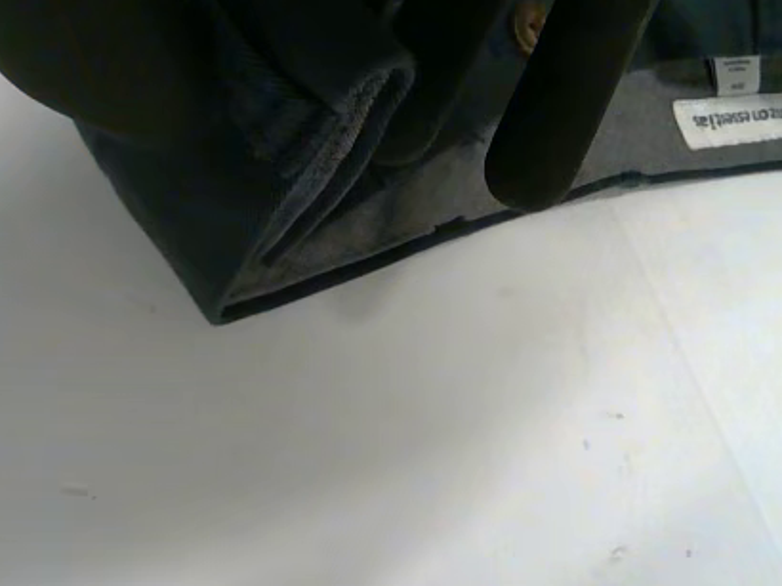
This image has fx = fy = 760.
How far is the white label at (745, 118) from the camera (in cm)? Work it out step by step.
Physical size ≈ 1.6 cm
Endpoints: (744, 96), (748, 143)
Size in pixels = √((748 − 744)² + (143 − 96)²) = 47 px
Depth = focal length × physical size ÷ size in pixels = 760 × 1.6 ÷ 47 = 25.9 cm
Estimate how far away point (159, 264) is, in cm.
18.3
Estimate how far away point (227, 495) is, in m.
0.176
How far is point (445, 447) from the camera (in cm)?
19.2
